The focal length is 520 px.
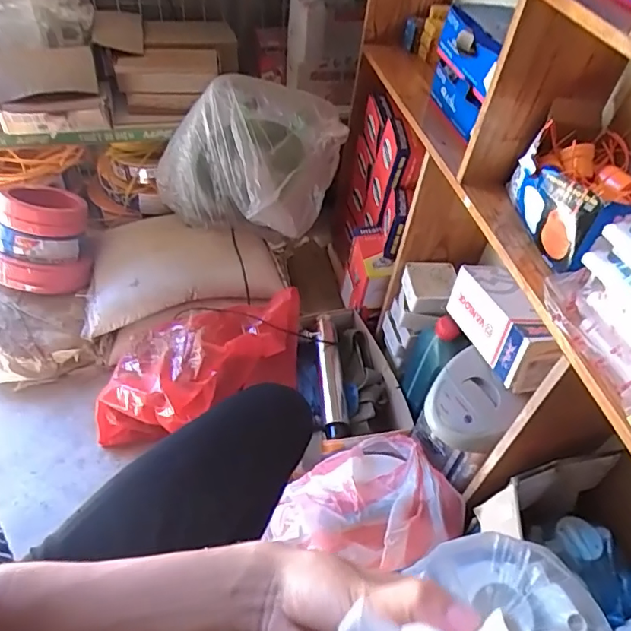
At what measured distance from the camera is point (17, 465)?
1.178 metres

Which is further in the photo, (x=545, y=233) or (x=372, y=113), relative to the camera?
(x=372, y=113)

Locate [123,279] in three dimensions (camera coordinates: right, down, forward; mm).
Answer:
(-506, -95, 1366)

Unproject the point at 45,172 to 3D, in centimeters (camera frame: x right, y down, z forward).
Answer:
(-80.6, -42.5, 154.5)

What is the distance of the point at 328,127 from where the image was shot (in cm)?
128.7

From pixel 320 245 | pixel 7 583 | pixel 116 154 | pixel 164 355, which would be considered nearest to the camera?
pixel 7 583

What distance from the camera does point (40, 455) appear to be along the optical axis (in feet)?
3.902

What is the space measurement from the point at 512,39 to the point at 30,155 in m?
1.387

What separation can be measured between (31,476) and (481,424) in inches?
38.13

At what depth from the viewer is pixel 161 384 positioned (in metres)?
1.099

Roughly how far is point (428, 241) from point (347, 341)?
1.147ft

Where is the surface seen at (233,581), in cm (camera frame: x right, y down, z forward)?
(-5.2, 16.7, 32.4)

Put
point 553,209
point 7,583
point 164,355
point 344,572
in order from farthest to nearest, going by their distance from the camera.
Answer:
point 164,355 → point 553,209 → point 7,583 → point 344,572

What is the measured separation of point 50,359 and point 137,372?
0.296 m

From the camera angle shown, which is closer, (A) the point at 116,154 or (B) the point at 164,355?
(B) the point at 164,355

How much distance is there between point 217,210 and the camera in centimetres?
144.6

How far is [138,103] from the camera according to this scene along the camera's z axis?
1440 mm

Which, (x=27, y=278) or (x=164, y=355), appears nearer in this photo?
(x=164, y=355)

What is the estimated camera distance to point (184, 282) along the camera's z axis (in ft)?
4.459

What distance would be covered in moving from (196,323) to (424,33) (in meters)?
0.873

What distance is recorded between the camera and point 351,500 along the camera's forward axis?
0.887 meters

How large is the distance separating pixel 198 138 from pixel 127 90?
0.315 m

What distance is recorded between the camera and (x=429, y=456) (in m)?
1.016
